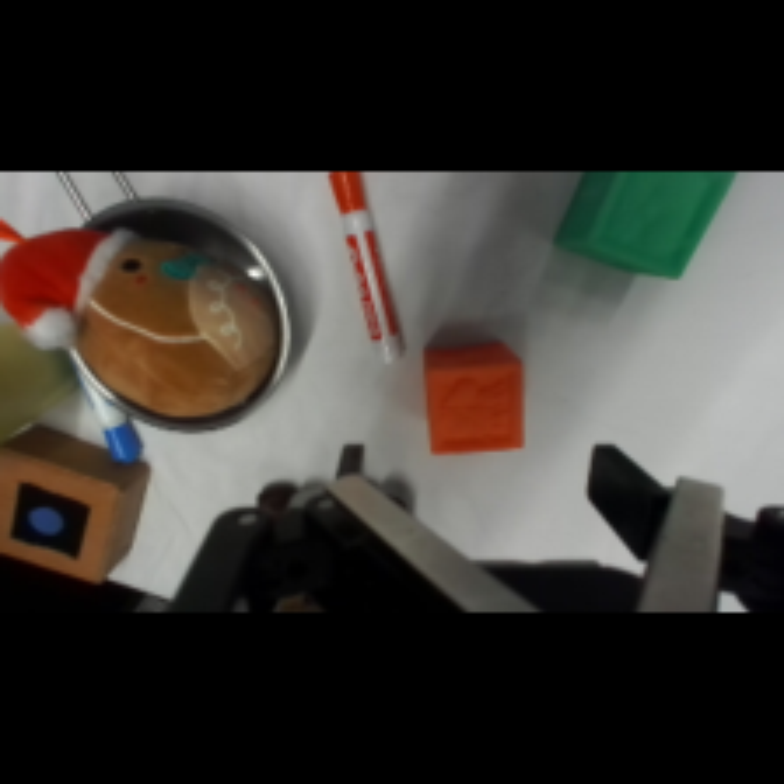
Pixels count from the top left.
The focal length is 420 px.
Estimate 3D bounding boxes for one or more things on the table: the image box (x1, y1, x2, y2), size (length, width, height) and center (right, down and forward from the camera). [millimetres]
- orange block: [424, 343, 525, 455]; [59, 57, 51]; [50, 1, 275] mm

